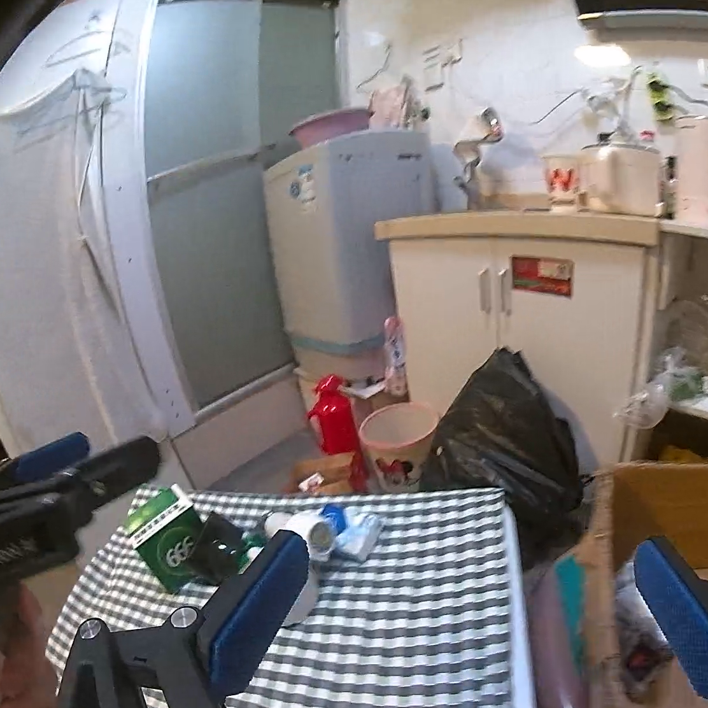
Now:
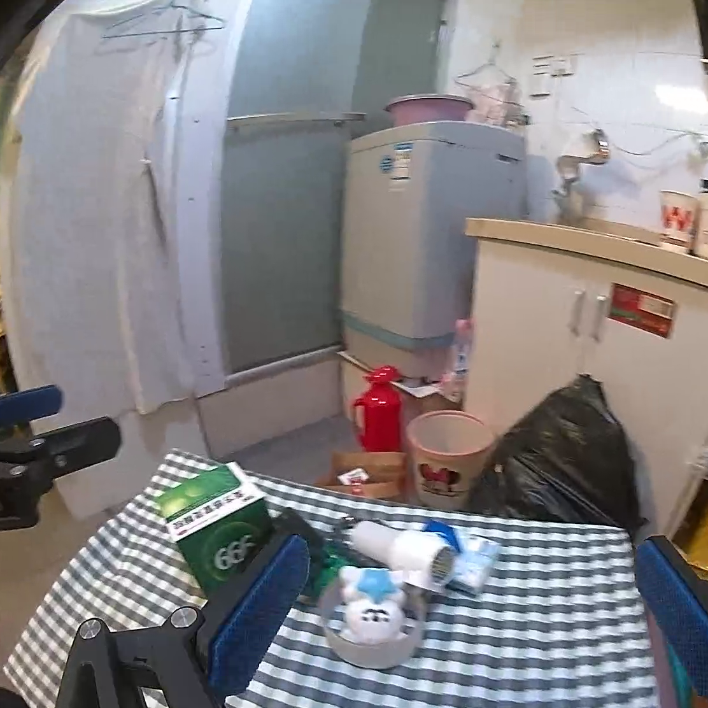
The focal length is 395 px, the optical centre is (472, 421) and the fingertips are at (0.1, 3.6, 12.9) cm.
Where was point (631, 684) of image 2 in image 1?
[486, 631]
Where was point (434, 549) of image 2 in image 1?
[311, 525]
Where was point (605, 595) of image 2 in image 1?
[474, 551]
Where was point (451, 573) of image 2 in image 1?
[333, 544]
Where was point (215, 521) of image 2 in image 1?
[160, 529]
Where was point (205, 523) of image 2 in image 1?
[153, 531]
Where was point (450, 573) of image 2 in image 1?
[333, 545]
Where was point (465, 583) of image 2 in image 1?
[348, 552]
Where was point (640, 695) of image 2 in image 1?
[495, 641]
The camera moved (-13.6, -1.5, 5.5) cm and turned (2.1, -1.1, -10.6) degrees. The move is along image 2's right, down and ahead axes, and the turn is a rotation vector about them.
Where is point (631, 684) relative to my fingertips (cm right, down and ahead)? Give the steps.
In image 1: (486, 631)
Lens distortion: too large to triangulate
Depth ≈ 23.3 cm
Right of the camera ≈ 12.1 cm
Down from the camera ≈ 20.1 cm
From the fingertips = (right, down, depth) - fingertips = (12.1, 20.1, 23.3) - (0.1, 3.6, 12.9) = (12.0, 16.5, 10.4) cm
Is that point where the fingertips would close? no
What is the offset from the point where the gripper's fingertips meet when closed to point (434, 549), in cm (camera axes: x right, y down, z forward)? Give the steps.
In image 1: (311, 525)
Lens distortion: too large to triangulate
Depth ≈ 29.2 cm
Right of the camera ≈ -2.9 cm
Down from the camera ≈ 9.9 cm
From the fingertips = (right, down, depth) - fingertips = (-2.9, 9.9, 29.2) - (0.1, 3.6, 12.9) = (-3.0, 6.3, 16.3) cm
Is that point where the fingertips would close? no
